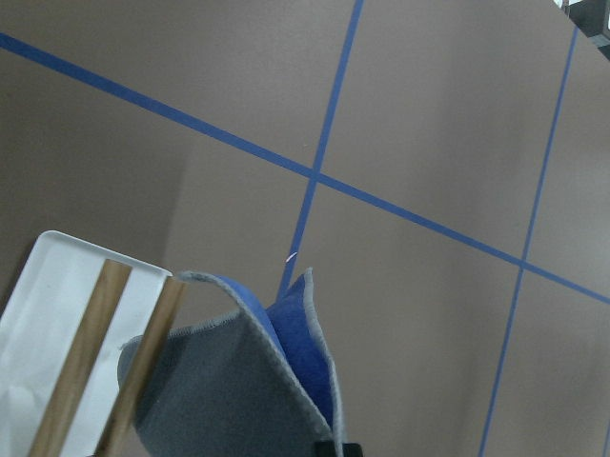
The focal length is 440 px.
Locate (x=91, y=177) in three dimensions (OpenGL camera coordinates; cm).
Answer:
(-16.9, 4.2, -35.0)

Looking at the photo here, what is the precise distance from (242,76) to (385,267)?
265 millimetres

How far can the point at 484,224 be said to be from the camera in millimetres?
616

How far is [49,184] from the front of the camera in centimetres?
33.5

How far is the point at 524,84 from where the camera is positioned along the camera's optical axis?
64.6 centimetres

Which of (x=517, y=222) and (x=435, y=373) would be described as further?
(x=517, y=222)

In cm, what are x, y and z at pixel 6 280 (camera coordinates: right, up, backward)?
(-21.9, -3.6, -32.4)

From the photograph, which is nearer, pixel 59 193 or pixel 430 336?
pixel 59 193

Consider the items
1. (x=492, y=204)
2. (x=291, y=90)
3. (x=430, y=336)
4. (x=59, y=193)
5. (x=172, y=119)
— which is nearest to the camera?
(x=59, y=193)

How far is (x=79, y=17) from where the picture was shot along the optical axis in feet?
1.111

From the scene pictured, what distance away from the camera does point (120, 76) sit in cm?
35.7

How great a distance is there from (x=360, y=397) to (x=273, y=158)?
292mm

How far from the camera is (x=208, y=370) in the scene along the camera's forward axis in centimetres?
20.8

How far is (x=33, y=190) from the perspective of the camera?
0.330 metres

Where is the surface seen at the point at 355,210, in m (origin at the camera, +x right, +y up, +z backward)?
(0.055, 0.023, -0.493)

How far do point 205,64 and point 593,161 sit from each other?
27.43 inches

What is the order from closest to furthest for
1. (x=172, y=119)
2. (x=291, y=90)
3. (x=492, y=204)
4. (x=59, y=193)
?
(x=59, y=193)
(x=172, y=119)
(x=291, y=90)
(x=492, y=204)

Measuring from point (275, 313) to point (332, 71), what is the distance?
0.305 m

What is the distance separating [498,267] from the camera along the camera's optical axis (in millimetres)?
639

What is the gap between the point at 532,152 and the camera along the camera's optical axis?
0.666 metres

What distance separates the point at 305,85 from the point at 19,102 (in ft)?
0.820

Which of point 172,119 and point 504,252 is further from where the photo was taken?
point 504,252

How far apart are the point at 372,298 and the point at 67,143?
0.345 m
